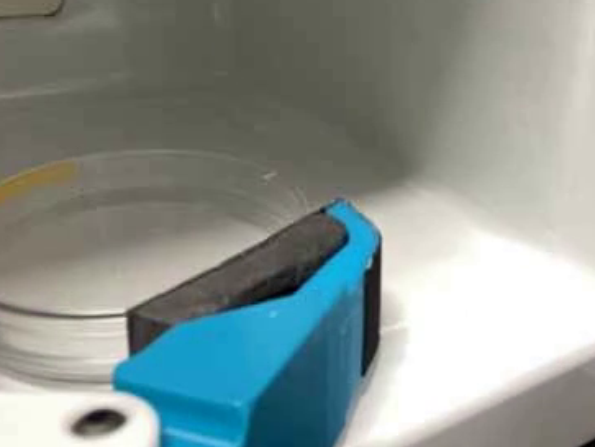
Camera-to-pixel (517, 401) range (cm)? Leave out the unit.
17.5

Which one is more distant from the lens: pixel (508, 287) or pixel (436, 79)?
pixel (436, 79)

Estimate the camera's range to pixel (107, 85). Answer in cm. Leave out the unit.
36.6

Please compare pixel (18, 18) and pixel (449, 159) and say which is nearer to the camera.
pixel (449, 159)

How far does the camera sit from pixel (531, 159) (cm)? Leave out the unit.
21.0

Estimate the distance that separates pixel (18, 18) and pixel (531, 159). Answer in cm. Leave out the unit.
24.5

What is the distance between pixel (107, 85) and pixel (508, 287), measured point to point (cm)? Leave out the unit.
23.7

